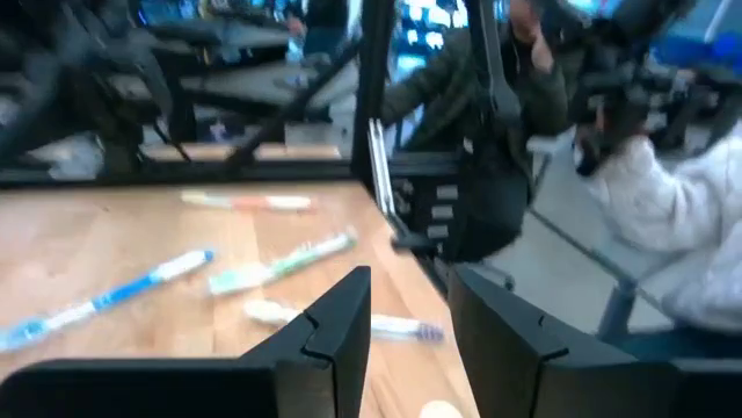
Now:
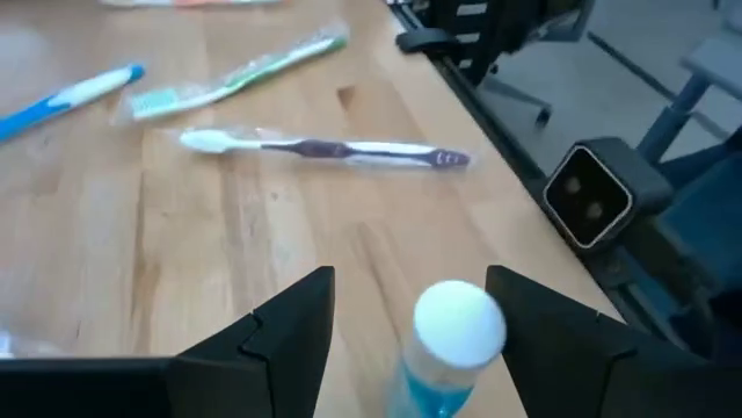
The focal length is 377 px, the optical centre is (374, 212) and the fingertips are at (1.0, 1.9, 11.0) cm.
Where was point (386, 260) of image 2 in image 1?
[388, 405]
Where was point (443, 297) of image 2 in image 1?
[434, 413]
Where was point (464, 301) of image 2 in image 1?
[445, 415]
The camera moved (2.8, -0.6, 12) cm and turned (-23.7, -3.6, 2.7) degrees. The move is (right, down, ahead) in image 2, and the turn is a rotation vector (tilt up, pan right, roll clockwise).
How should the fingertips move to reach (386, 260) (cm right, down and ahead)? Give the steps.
In image 1: (388, 405)
Lens distortion: small
With the camera's turn undone = (388, 405) rotated by (23.7, 3.6, -2.7) degrees = (414, 234)
Shift in x = 414 - 386 = 28 px
Pixels from centre = 414 - 374 = 40 px
Depth = (focal length * move right - pixels from centre * move ahead) / shift = (377 * 2.8 - 40 * 12) / 28 = (1055.6 - 480) / 28 = 575.6 / 28 = 20.6 cm
Right of the camera = (x - centre x) * depth / focal length = (386 - 374) * 20.6 / 377 = 0.7 cm
Down from the camera = (y - centre y) * depth / focal length = (260 - 212) * 20.6 / 377 = 2.6 cm
From the fingertips = (right, down, depth) - fingertips = (0.7, 2.6, 20.6) - (1.0, 1.9, 11.0) = (-0.3, 0.7, 9.6) cm
Between the fingers? no
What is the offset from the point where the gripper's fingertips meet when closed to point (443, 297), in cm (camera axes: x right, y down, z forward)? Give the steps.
In image 1: (434, 413)
Lens distortion: small
With the camera's turn undone = (434, 413) rotated by (23.7, 3.6, -2.7) degrees = (456, 239)
Shift in y = 239 - 297 = -58 px
Pixels from centre = 239 - 212 = 27 px
Depth = (focal length * move down - pixels from centre * move ahead) / shift = (377 * (-0.6) - 27 * 12) / (-58) = (-226.2 - 324) / (-58) = -550.2 / (-58) = 9.5 cm
Right of the camera = (x - centre x) * depth / focal length = (443 - 374) * 9.5 / 377 = 1.7 cm
Down from the camera = (y - centre y) * depth / focal length = (297 - 212) * 9.5 / 377 = 2.1 cm
From the fingertips = (right, down, depth) - fingertips = (1.7, 2.1, 9.5) - (1.0, 1.9, 11.0) = (0.7, 0.2, -1.5) cm
Between the fingers? yes
